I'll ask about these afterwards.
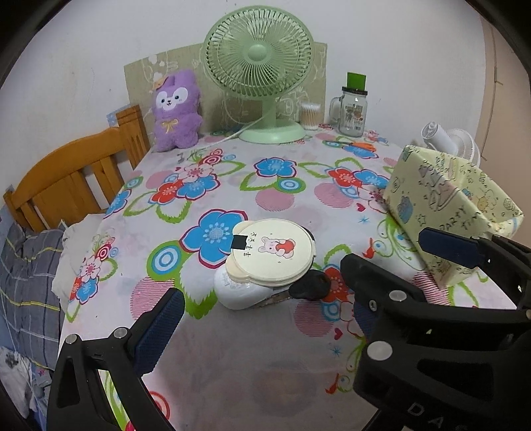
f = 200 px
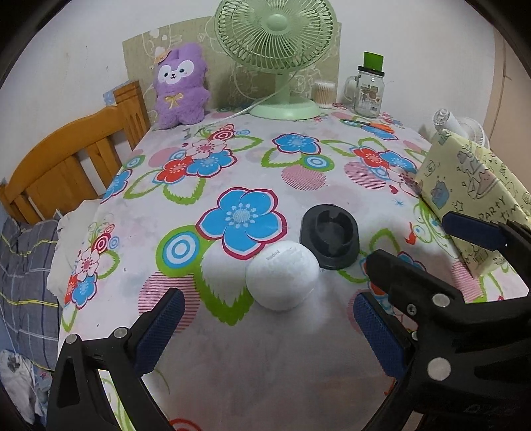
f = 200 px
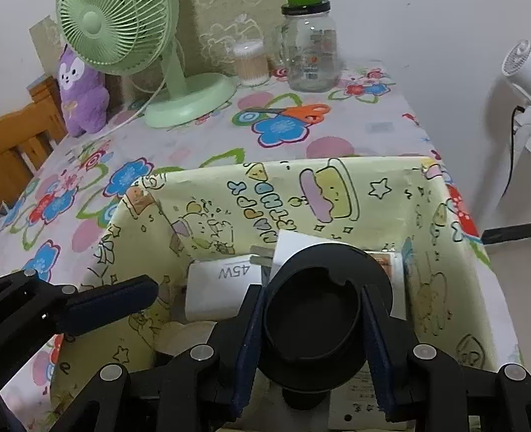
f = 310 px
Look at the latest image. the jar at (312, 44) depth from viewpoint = 39.1 centimetres
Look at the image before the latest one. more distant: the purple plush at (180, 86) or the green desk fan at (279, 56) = the purple plush
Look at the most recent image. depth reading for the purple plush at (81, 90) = 49.8 centimetres
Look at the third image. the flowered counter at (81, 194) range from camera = 40.1 centimetres
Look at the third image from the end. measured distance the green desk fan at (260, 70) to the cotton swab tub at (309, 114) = 24.1 centimetres
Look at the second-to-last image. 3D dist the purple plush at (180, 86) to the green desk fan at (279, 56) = 22.4 centimetres
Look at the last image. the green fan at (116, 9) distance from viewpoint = 29.1 centimetres
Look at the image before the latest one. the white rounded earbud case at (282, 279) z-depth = 13.2 centimetres
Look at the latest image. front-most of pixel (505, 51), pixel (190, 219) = pixel (190, 219)
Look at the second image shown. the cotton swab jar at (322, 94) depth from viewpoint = 43.5 centimetres
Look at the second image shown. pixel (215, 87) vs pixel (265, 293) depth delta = 30.5 centimetres
